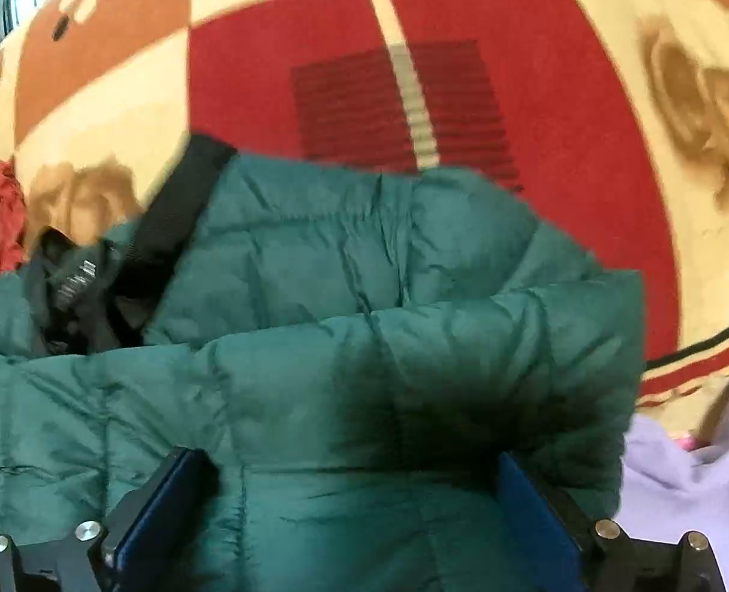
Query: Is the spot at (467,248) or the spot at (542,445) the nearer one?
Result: The spot at (542,445)
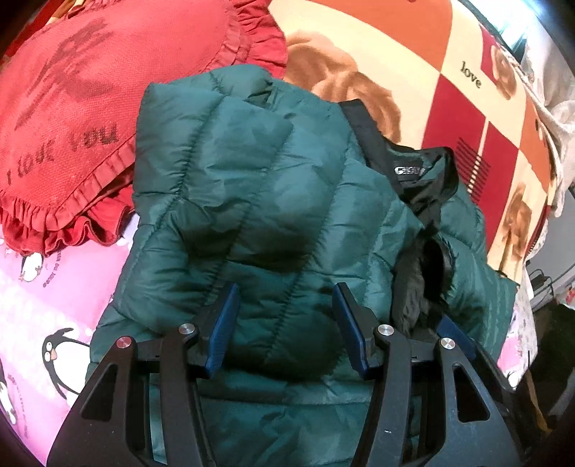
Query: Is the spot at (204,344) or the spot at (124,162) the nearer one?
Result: The spot at (204,344)
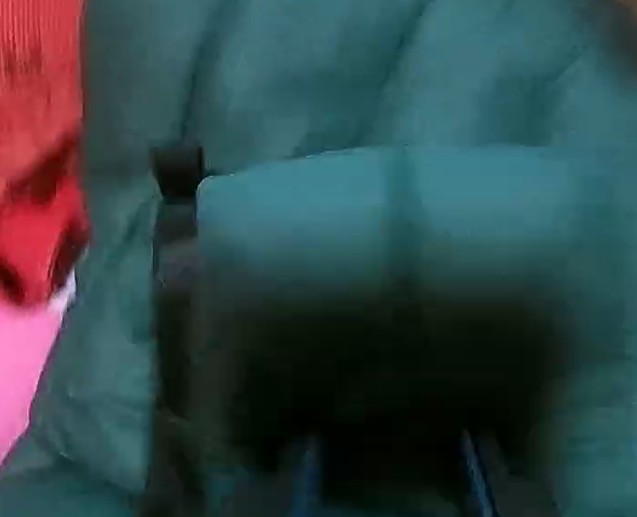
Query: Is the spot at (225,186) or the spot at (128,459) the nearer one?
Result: The spot at (225,186)
